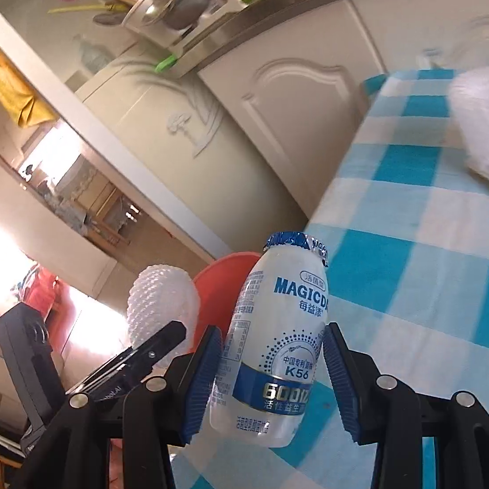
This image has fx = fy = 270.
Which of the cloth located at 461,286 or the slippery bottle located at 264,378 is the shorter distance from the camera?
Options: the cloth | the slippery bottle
the slippery bottle
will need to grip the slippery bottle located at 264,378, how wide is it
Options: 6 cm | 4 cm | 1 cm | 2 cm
4 cm
